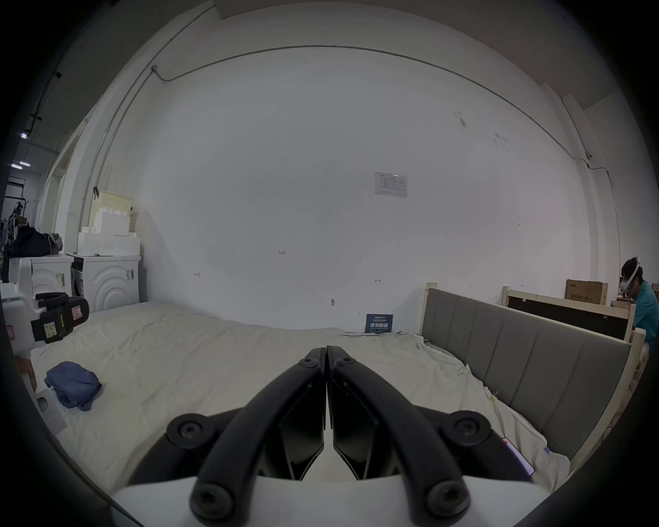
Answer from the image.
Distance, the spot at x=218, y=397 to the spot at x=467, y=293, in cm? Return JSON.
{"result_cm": 155}
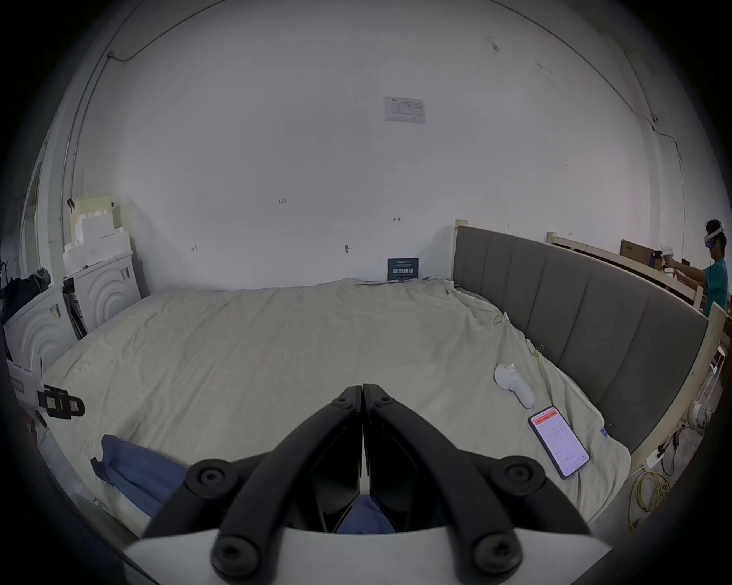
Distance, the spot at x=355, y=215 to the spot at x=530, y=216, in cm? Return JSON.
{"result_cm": 115}
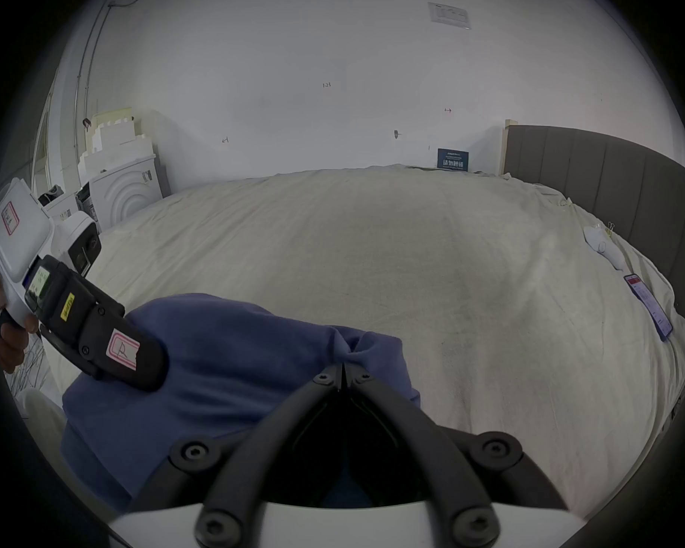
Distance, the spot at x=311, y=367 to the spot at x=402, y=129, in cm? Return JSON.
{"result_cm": 113}
